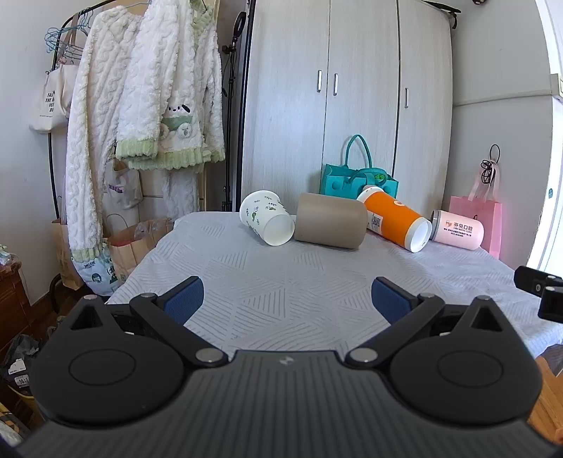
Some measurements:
The distance from the camera to the point at <202, 123> is 881 mm.
distance from the point at <430, 226> to the point at <105, 54> is roughly 1017 mm
The distance from the camera to the point at <425, 37> is 934 mm.
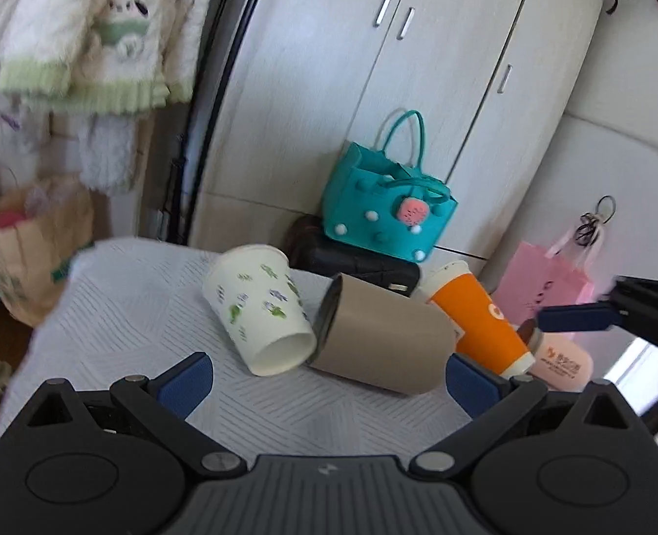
The distance from the camera to the point at <453, 186> is 1044 mm.
distance from the point at <64, 439> to the point at <435, 174> is roughly 1070 mm
The distance from the camera to the point at <175, 445> is 62 mm.
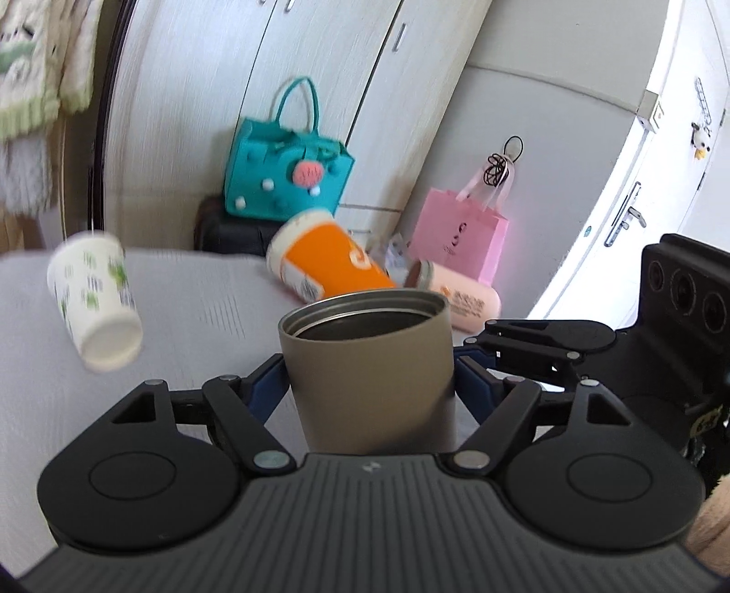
The distance from the camera to the point at <286, 14> is 635 mm.
distance from the point at <101, 257> to the point at <286, 14> is roughly 792 mm
The distance from the camera to the point at <101, 257> is 180 mm.
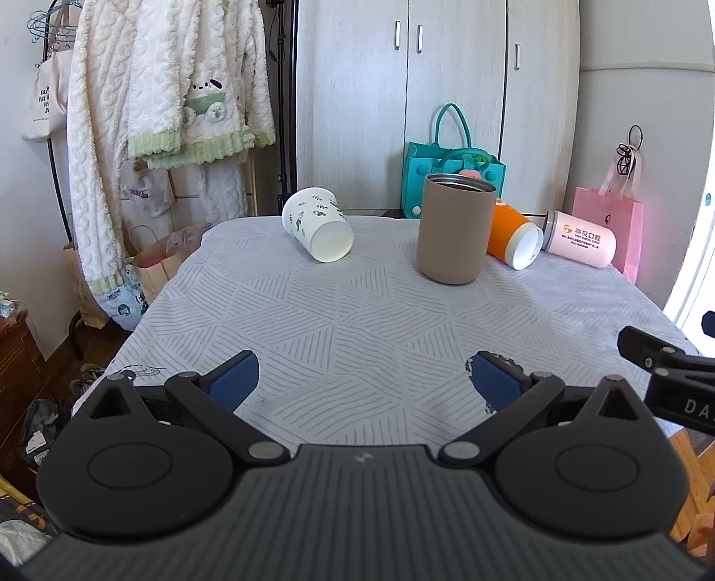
The distance from the camera to the point at <587, 503> is 36 mm.
distance from the point at <613, 221> to the point at <558, 467> is roughly 1058 mm
The distance from the camera to the point at <613, 221> is 788 mm.
